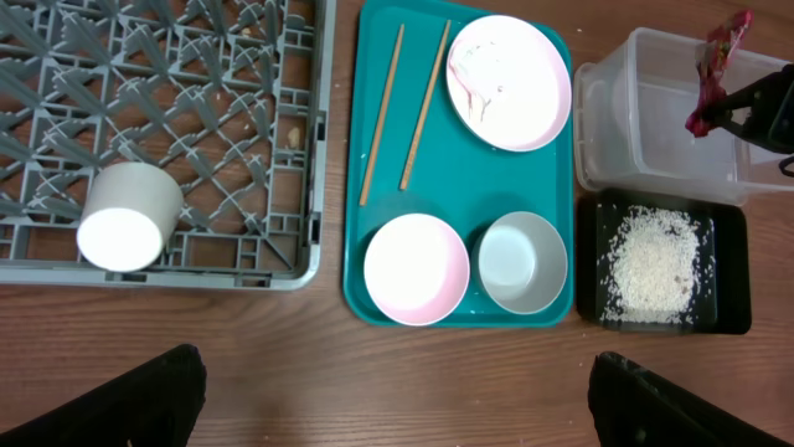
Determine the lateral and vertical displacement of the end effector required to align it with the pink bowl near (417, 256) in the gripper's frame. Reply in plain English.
It's 21mm to the right and 164mm down in the gripper's frame.

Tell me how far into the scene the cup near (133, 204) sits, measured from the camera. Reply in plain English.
It's 315mm away.

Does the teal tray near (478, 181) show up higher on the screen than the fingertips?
Yes.

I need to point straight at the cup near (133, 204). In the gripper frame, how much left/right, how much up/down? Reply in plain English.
The alignment correction needed for the cup near (133, 204) in gripper coordinates is 209mm to the left and 52mm down.

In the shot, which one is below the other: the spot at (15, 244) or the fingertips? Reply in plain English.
The fingertips appear below the spot at (15, 244) in the shot.

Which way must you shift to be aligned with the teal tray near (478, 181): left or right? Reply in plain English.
Right for the teal tray.

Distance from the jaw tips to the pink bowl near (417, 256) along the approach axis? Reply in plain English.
330mm in the pointing direction.

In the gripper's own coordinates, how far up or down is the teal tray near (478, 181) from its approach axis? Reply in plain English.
Move 107mm down.

